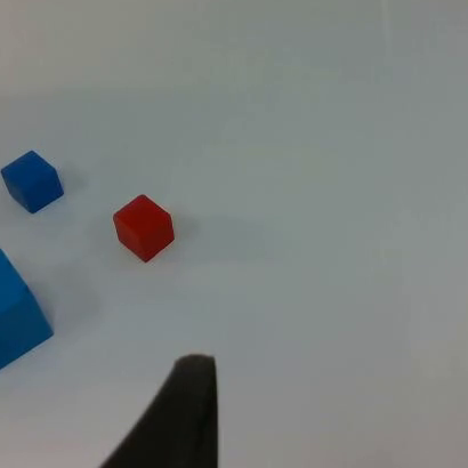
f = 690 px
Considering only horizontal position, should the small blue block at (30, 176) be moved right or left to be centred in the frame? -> Right
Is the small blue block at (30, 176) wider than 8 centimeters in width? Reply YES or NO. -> NO
